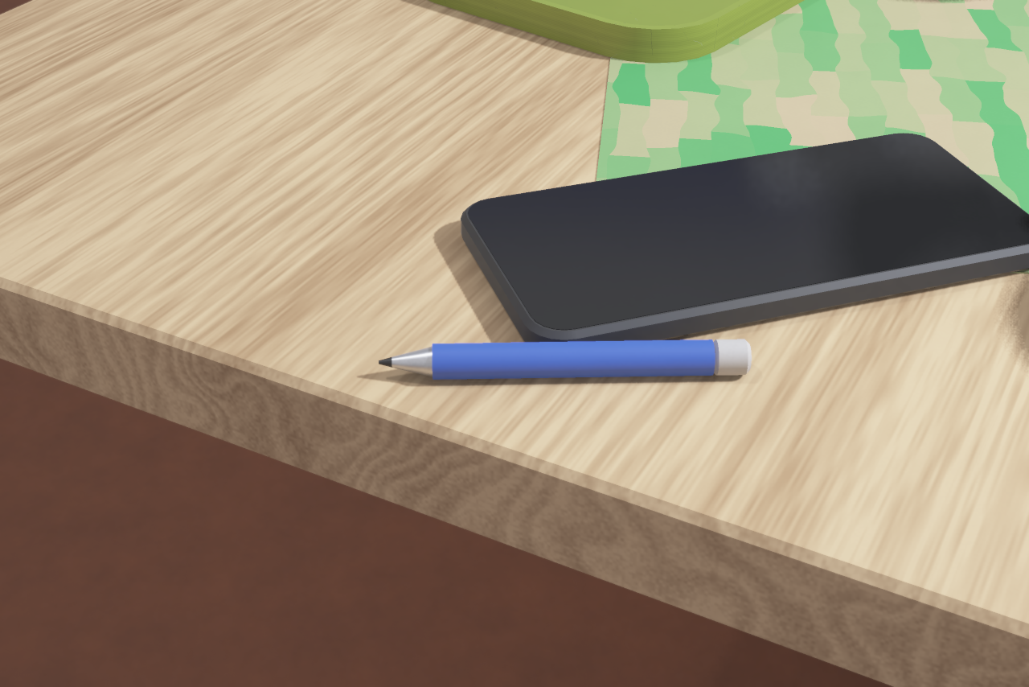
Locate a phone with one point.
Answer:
[742,240]

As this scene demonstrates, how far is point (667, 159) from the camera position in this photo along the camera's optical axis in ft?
1.427

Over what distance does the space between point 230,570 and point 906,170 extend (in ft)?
3.541

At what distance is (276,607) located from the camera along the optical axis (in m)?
1.337

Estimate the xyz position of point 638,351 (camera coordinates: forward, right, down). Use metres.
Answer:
(0.336, 0.030, 0.002)

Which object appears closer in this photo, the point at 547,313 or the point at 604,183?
the point at 547,313

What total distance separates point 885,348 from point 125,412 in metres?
1.350

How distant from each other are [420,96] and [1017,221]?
0.650 feet

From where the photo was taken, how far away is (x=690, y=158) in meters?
0.436

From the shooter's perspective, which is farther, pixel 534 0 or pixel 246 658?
pixel 246 658

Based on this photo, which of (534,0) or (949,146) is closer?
(949,146)

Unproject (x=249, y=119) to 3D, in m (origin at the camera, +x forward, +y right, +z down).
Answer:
(0.459, -0.087, -0.073)

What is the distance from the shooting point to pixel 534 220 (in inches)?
15.22

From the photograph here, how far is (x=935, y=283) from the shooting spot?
37.1 centimetres

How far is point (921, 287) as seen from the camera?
0.370 m

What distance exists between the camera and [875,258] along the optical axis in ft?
1.215

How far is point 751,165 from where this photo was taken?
0.414 metres

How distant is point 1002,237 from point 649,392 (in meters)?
0.116
